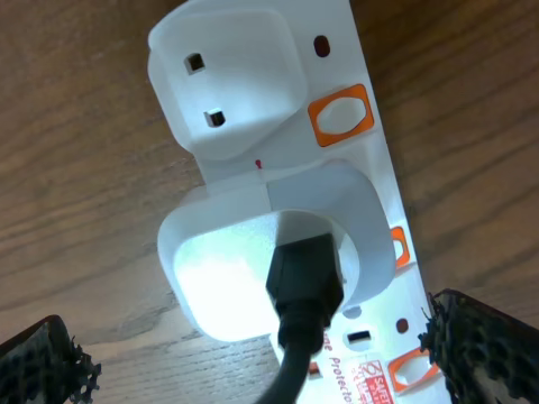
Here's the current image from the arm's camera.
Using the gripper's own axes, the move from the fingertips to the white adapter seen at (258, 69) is 1 cm to the right, 6 cm up and 5 cm forward.
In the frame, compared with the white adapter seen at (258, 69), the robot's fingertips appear lower.
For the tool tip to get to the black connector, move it 1 cm to the right, 2 cm up and 1 cm back.
